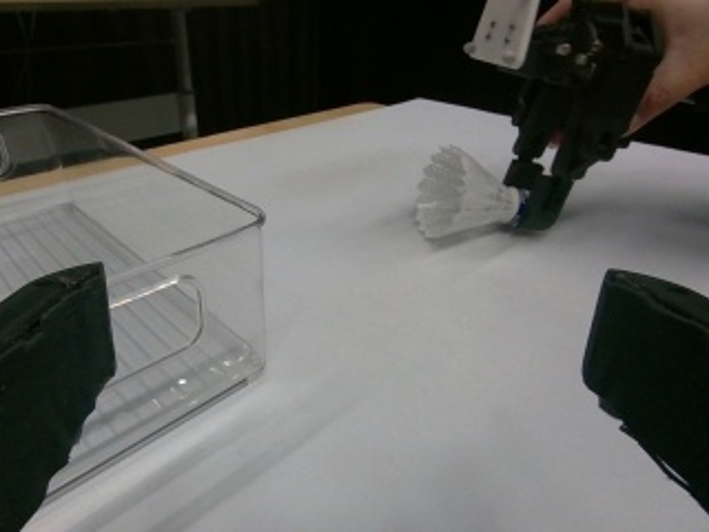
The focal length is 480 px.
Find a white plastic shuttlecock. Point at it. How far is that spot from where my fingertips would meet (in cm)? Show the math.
Where the fingertips would meet: pixel (344, 298), depth ~ 11.4 cm
White plastic shuttlecock: pixel (464, 200), depth ~ 32.2 cm
Ahead = object depth - fingertip depth = 32.2 - 11.4 = 20.8 cm
Right of the fingertips ~ 9.8 cm
Down from the fingertips ~ -5.2 cm
Straight-line distance = sqrt(ahead**2 + right**2 + down**2) = sqrt(20.8**2 + 9.8**2 + (-5.2)**2) = 23.6 cm
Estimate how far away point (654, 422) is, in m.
0.074
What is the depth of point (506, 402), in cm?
20.9
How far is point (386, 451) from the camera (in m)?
0.187
